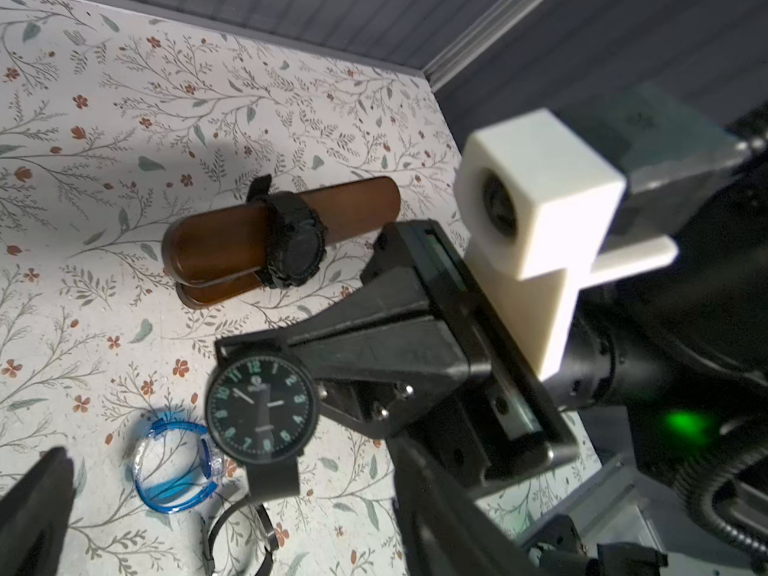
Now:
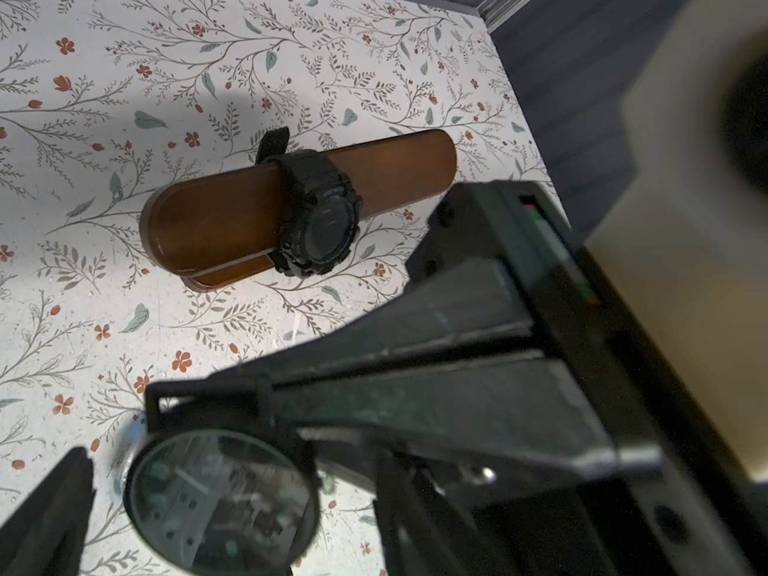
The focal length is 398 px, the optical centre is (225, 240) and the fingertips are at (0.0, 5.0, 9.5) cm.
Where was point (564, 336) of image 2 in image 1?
[446, 308]
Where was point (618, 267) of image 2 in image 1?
[476, 271]
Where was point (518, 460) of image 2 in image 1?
[420, 373]
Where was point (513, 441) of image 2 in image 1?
[417, 363]
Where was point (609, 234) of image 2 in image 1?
[468, 252]
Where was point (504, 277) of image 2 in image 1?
[414, 277]
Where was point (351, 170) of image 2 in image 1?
[319, 207]
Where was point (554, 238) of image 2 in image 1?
[444, 255]
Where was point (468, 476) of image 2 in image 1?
[399, 395]
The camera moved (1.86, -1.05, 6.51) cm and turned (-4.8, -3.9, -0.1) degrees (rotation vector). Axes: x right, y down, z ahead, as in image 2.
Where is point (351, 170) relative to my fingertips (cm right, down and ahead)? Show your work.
In image 1: (319, 207)
Lens distortion: small
Corrected for the turn = (319, 207) rotated by (4.8, 3.9, 0.1) degrees = (349, 172)
Shift in x = 349 − 351 = -2 px, too small to triangulate
Estimated depth ≈ 24.3 cm
Right of the camera ≈ 7.7 cm
Down from the camera ≈ -4.0 cm
Offset = (right, down, depth) − fingertips = (7.7, -4.0, 24.3) − (0.0, 5.0, 9.5) = (7.7, -9.0, 14.8) cm
Is that point where the fingertips would close? no
